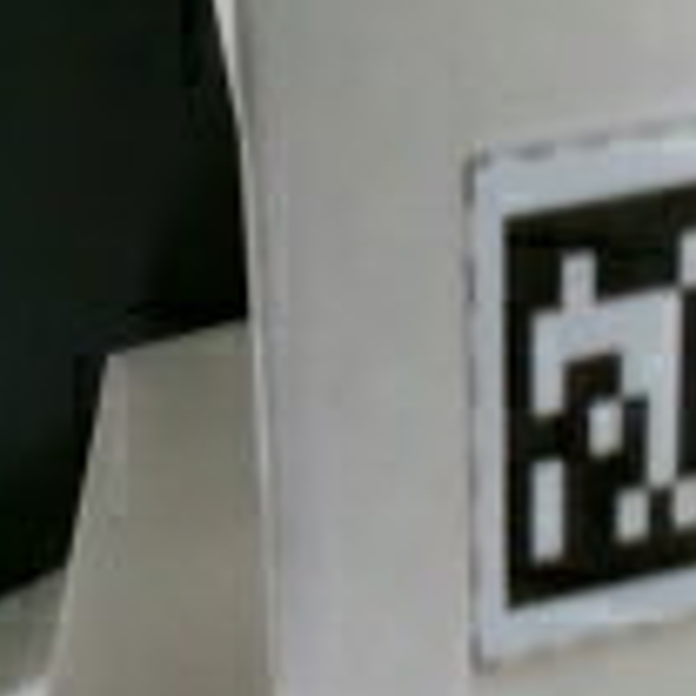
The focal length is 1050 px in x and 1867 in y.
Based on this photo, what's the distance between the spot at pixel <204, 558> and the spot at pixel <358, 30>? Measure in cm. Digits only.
11.4

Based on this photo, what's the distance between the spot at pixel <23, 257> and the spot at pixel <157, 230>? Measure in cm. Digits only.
2.9

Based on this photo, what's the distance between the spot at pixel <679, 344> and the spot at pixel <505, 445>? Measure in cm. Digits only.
1.5

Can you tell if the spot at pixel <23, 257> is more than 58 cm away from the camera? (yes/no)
no

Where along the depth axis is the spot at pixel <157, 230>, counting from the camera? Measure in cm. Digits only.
24.4

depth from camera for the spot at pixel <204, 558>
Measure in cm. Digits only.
18.0

